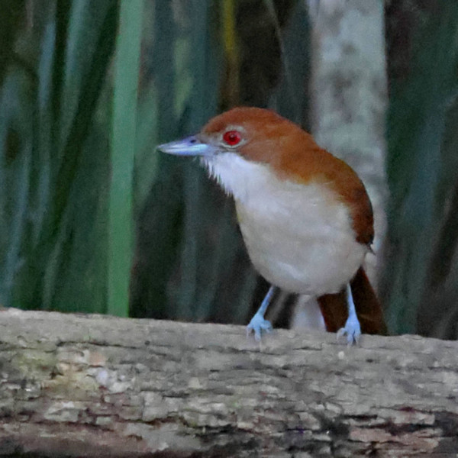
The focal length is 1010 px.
the bird distance from viewpoint (centimeters): 44.3
camera-to-spot at pixel (117, 387) distance (centimeters): 38.2
the spot at pixel (308, 224) range from camera (centimeters): 44.4
the spot at pixel (453, 69) distance from viewpoint (centimeters): 56.8
the spot at pixel (437, 241) z-depth (centimeters): 60.1
